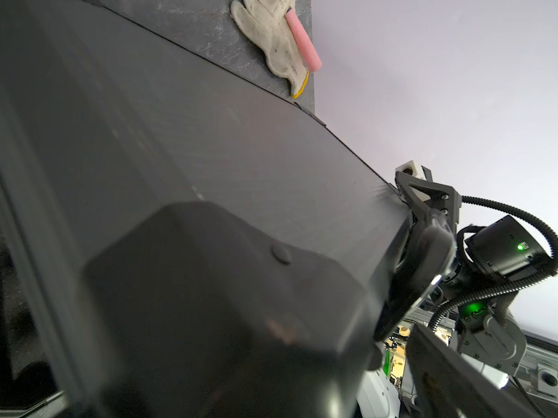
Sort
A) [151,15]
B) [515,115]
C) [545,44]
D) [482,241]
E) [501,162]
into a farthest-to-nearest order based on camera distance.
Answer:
1. [501,162]
2. [515,115]
3. [545,44]
4. [482,241]
5. [151,15]

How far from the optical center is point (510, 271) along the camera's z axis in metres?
0.247

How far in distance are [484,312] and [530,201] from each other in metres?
0.369

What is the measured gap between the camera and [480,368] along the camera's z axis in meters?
0.264

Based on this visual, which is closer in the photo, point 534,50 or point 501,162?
point 534,50

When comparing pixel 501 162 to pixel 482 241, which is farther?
pixel 501 162

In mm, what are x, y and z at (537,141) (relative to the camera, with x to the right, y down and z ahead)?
(492, -121, 424)

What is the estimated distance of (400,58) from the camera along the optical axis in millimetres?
472

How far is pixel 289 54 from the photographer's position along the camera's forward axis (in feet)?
1.368

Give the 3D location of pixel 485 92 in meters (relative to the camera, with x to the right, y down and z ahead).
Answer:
(0.397, -0.209, 0.431)

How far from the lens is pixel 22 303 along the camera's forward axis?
0.638 ft

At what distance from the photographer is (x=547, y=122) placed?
407mm

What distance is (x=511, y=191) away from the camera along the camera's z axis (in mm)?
476

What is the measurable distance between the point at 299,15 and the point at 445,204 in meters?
0.420

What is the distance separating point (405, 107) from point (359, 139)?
119mm

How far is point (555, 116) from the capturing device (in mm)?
399

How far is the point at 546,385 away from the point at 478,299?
517 mm
